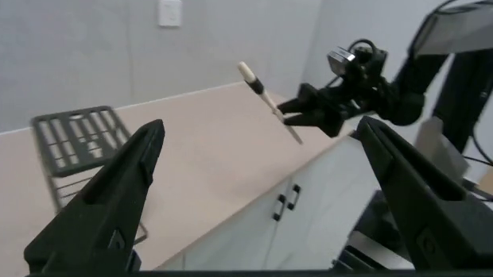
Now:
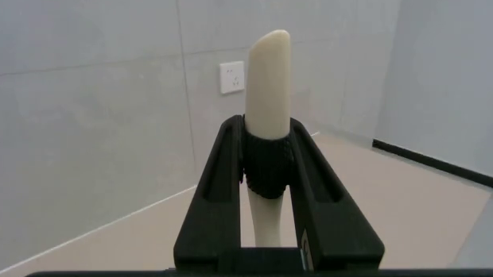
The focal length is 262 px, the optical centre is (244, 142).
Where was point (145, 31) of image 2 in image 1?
out of view
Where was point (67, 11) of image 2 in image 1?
out of view
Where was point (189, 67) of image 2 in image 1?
out of view
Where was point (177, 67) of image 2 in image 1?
out of view
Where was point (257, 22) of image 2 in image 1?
out of view
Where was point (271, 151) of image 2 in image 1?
moved
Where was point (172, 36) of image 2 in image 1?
out of view
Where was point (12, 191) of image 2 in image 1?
out of view
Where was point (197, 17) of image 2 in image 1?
out of view
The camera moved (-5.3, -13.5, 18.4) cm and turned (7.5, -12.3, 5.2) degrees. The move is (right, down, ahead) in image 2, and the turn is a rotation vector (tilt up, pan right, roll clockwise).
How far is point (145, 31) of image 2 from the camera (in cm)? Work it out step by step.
Same point in image 1: out of view, so can't triangulate
Depth ~ 48.2 cm
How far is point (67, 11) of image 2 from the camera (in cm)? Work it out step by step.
Same point in image 1: out of view, so can't triangulate
Depth ~ 40.1 cm
